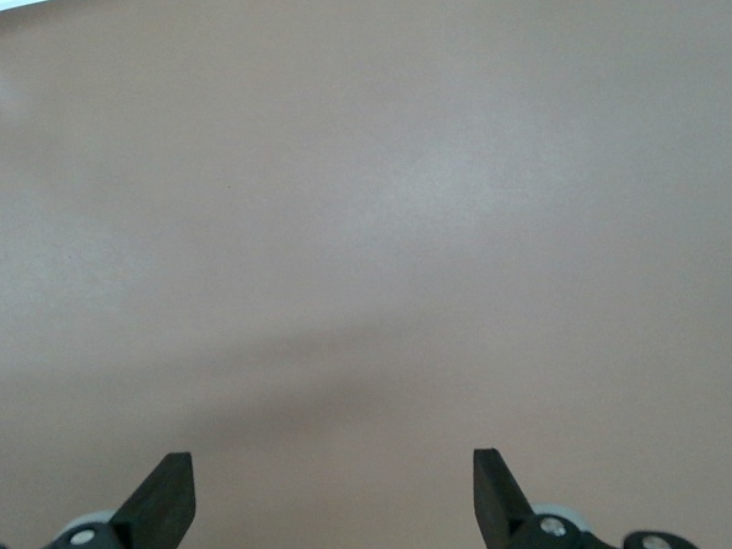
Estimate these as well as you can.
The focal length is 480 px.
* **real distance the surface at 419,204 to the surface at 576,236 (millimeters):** 210
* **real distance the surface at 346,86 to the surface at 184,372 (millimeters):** 443
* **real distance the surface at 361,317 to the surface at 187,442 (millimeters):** 302
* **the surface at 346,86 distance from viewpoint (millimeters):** 622
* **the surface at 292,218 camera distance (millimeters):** 635
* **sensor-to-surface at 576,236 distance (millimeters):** 621
